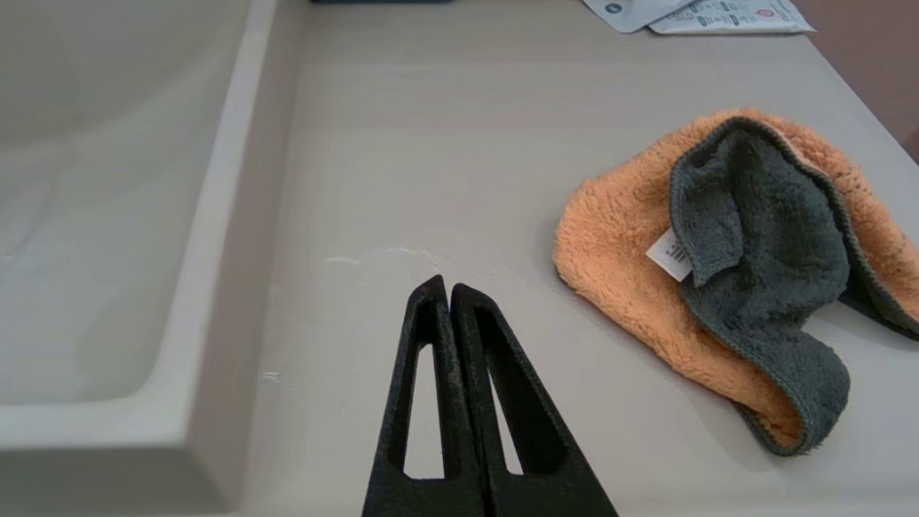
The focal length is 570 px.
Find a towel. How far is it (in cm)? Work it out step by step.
Pixel: (790, 236)
Edges: (672, 367), (845, 157)
Size in pixels = √((845 − 672)² + (367 − 157)²) = 272 px
True size ≈ 12.2 cm
Depth = focal length × true size / size in pixels = 570 × 12.2 / 272 = 25.6 cm
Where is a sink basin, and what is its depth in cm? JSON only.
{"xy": [44, 121], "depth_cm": 38.6}
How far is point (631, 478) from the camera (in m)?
0.219
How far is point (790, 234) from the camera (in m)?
0.243
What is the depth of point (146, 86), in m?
0.368
